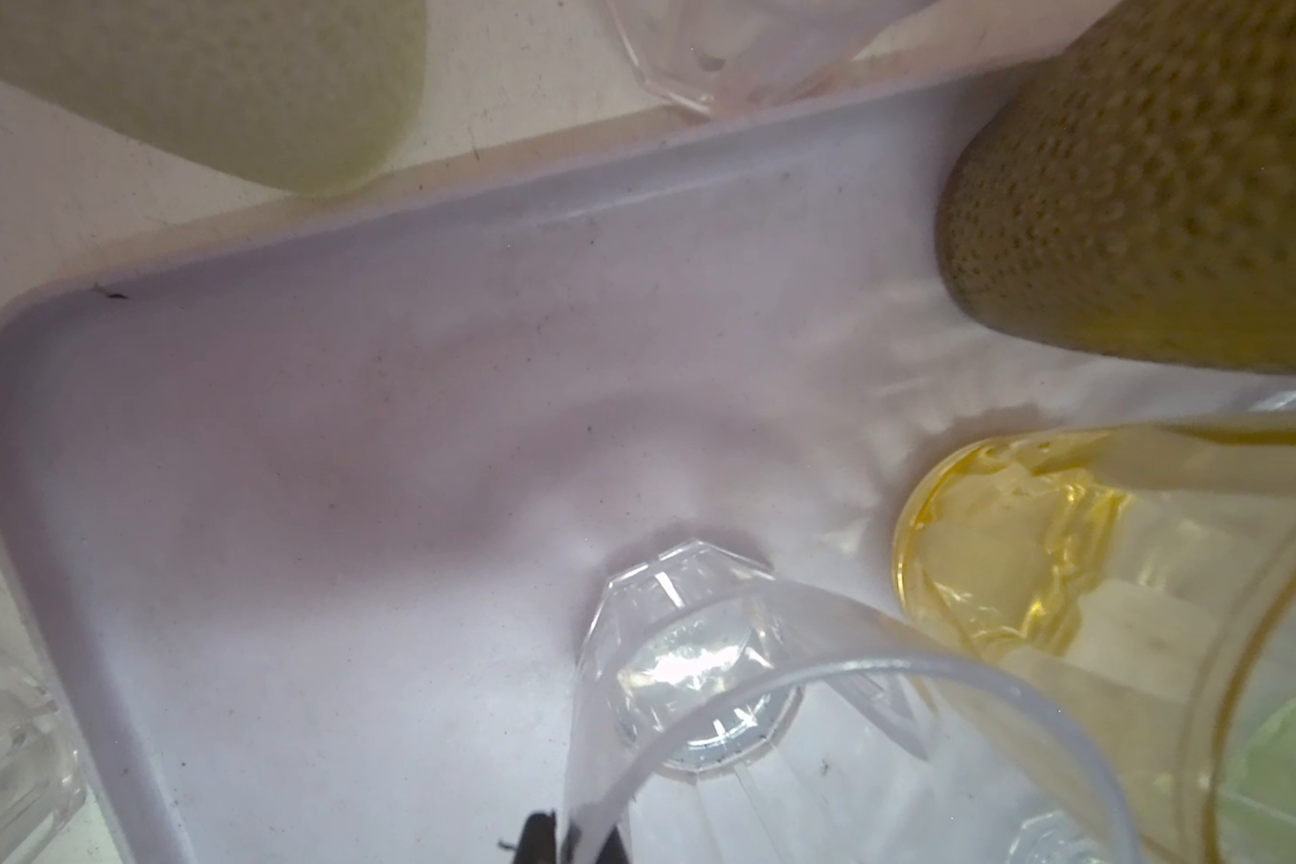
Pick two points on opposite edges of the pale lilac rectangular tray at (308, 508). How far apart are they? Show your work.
Physical size ~ 28.1 cm
Edges: (89, 776), (1007, 91)
Size in the image = sqrt((1007 - 89)**2 + (776 - 91)**2) = 1145 px
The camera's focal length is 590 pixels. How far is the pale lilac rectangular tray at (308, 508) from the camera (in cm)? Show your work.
Depth = focal length * physical size / size in the image = 590 * 28.1 / 1145 = 14.5 cm
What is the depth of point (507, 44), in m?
0.138
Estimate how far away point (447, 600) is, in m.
0.161
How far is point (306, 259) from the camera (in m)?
0.141
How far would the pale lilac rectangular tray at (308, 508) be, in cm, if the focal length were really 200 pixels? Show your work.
Depth = focal length * physical size / size in the image = 200 * 28.1 / 1145 = 4.9 cm
